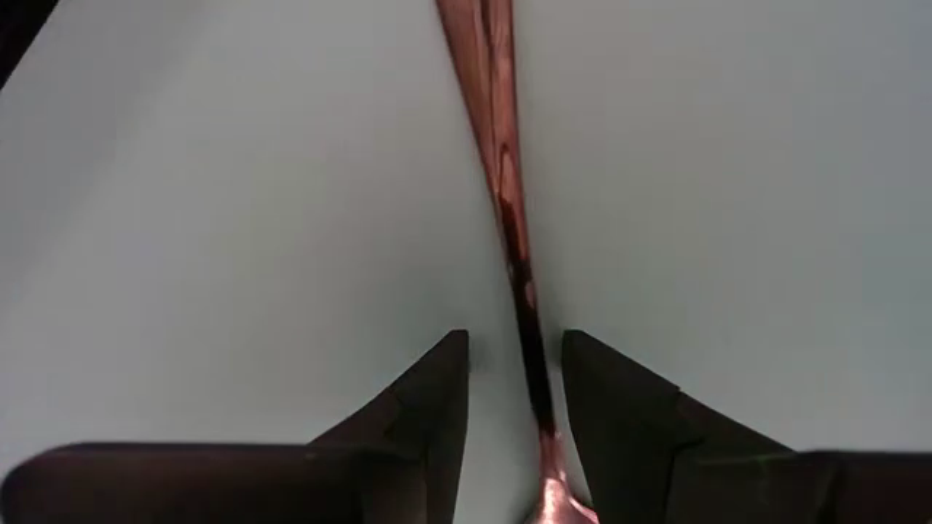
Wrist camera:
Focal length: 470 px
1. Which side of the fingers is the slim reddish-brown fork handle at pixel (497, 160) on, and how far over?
left: 0.4cm
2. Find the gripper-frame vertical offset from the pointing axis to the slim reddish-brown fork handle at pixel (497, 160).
up: 4.2cm
